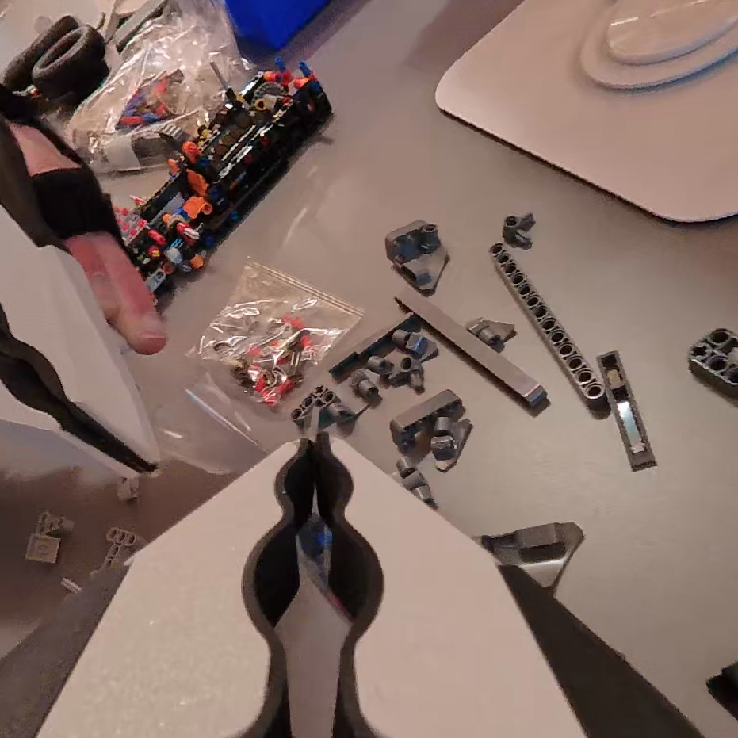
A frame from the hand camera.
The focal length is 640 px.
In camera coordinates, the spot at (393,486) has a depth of 11.2 centimetres.
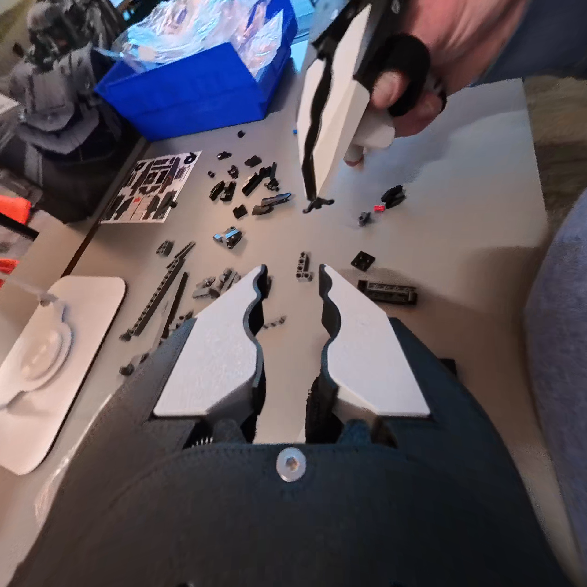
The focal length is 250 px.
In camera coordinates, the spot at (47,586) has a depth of 3.6 centimetres.
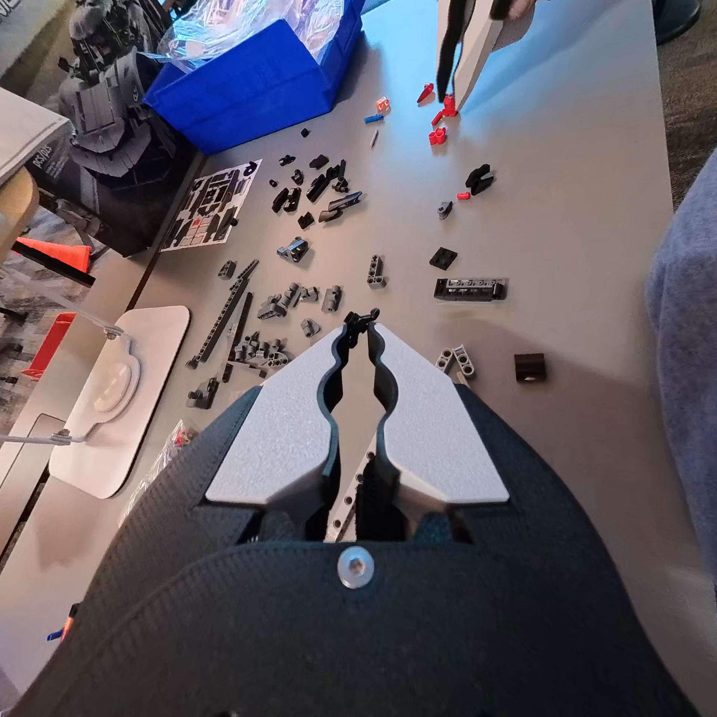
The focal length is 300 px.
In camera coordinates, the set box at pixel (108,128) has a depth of 43.7 centimetres.
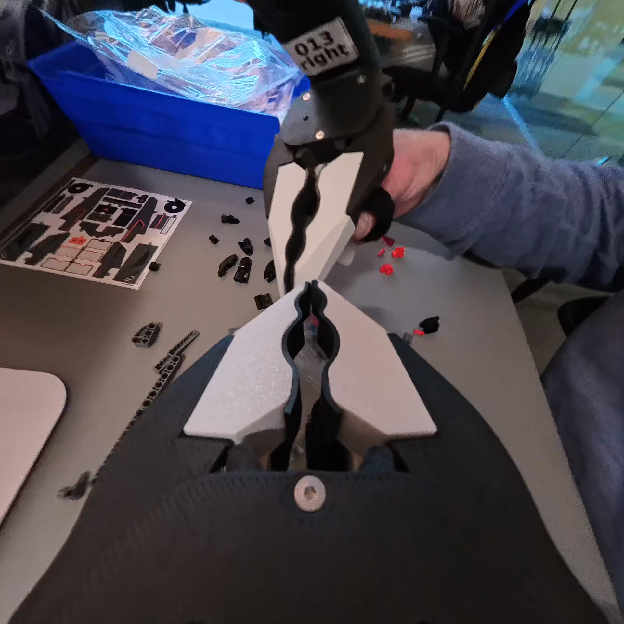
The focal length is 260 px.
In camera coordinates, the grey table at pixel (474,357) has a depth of 27.9 centimetres.
